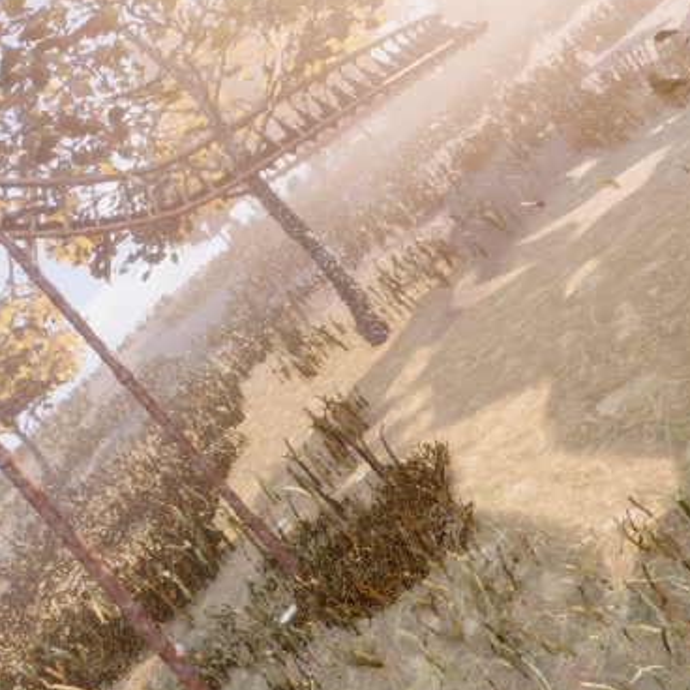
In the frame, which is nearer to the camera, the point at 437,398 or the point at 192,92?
the point at 437,398

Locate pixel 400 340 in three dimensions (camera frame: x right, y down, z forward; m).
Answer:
(1.45, -0.21, 17.32)

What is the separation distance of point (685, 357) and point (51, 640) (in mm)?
13146

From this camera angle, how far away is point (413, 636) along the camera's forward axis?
5547mm

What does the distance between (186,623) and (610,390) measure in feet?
26.6

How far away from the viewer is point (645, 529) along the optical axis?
17.1 feet

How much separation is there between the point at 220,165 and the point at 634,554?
1583cm

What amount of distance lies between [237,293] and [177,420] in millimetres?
16216

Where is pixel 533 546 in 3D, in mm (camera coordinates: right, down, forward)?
(1633, 1769, 5848)

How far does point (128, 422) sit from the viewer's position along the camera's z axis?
128 feet

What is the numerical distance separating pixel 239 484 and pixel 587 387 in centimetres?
1249

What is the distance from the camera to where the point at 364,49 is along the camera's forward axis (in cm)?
2165

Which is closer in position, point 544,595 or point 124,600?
point 544,595

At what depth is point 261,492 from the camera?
1576 centimetres

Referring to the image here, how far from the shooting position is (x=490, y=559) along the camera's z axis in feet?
19.9

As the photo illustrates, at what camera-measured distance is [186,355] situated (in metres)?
42.1

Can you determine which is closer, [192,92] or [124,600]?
[124,600]

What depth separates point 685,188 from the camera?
414 inches

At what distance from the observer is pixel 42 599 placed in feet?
77.0

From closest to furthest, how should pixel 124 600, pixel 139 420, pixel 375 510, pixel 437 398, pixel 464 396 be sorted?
pixel 124 600, pixel 375 510, pixel 464 396, pixel 437 398, pixel 139 420

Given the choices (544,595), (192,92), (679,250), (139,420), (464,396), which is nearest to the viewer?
(544,595)

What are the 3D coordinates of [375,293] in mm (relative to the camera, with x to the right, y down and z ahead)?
(945, -1844, 20801)

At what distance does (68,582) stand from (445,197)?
70.6 feet
